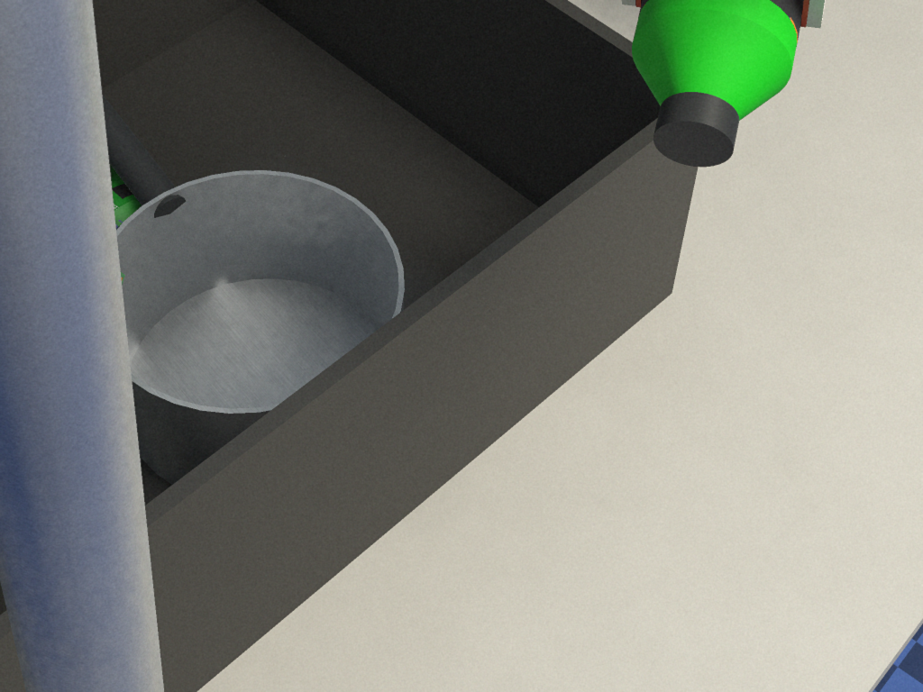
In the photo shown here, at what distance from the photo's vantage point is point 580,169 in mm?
947

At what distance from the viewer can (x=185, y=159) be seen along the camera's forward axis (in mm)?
1024

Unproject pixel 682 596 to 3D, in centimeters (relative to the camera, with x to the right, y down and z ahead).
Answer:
(12.0, 13.6, 83.9)

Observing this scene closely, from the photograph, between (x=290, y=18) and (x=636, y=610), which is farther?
(x=290, y=18)

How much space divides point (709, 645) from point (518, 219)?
1.031ft

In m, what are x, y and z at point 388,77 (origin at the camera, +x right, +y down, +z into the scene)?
(-0.050, -0.182, 1.049)

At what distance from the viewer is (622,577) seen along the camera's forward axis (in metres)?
0.845

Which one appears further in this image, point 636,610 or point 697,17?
point 636,610

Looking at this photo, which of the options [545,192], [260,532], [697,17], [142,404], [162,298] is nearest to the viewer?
[697,17]

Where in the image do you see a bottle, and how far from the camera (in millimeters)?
(712,68), 564 millimeters

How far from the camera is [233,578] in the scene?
2.469 ft

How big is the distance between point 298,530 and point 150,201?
8.65 inches

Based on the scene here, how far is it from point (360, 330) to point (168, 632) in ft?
0.846

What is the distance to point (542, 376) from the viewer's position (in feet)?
2.923

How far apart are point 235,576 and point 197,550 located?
0.160 feet

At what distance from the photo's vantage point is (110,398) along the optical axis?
1.148 feet

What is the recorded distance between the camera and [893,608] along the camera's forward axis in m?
0.837

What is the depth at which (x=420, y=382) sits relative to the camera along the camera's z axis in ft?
2.548
